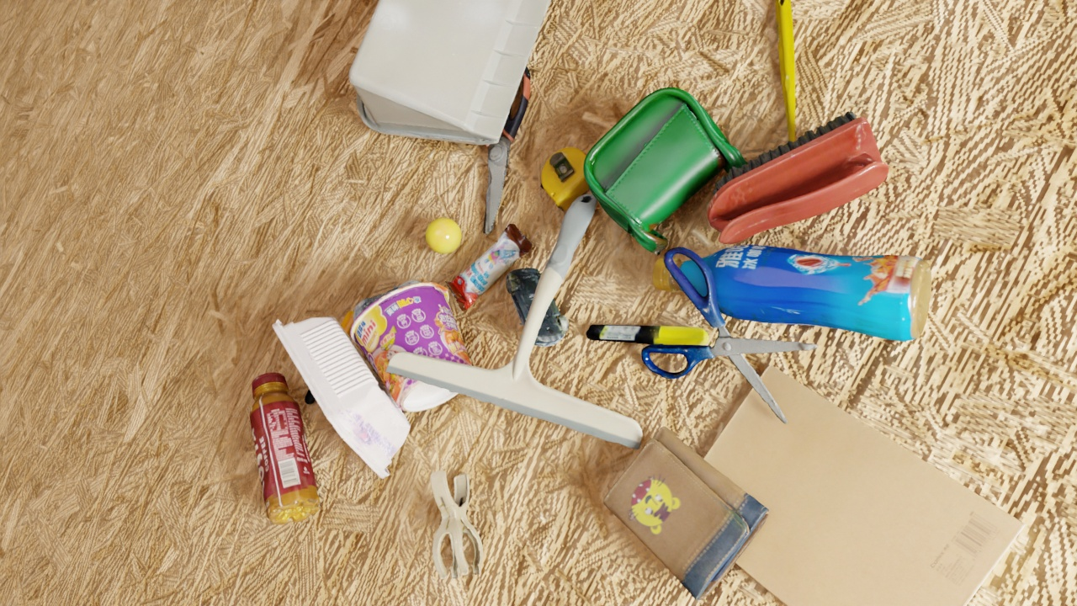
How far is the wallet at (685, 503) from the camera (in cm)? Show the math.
Edges: (625, 469), (735, 559)
True size across the view ≈ 11.6 cm
Apparent size = √((735 - 625)² + (559 - 469)²) = 142 px
Focal length ≈ 770 px
Distance = focal length × true size / apparent size = 770 × 11.6 / 142 = 62.9 cm
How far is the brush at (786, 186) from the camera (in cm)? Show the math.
Edges: (709, 224), (876, 142)
True size across the view ≈ 15.6 cm
Apparent size = √((876 - 709)² + (224 - 142)²) = 186 px
Distance = focal length × true size / apparent size = 770 × 15.6 / 186 = 64.6 cm
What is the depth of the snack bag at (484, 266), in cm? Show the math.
Edges: (455, 298), (523, 234)
True size across the view ≈ 9.9 cm
Apparent size = √((523 - 455)² + (298 - 234)²) = 93 px
Distance = focal length × true size / apparent size = 770 × 9.9 / 93 = 82.0 cm
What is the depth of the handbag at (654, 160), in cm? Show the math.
Edges: (607, 214), (708, 113)
True size across the view ≈ 13.5 cm
Apparent size = √((708 - 607)² + (214 - 113)²) = 143 px
Distance = focal length × true size / apparent size = 770 × 13.5 / 143 = 72.7 cm
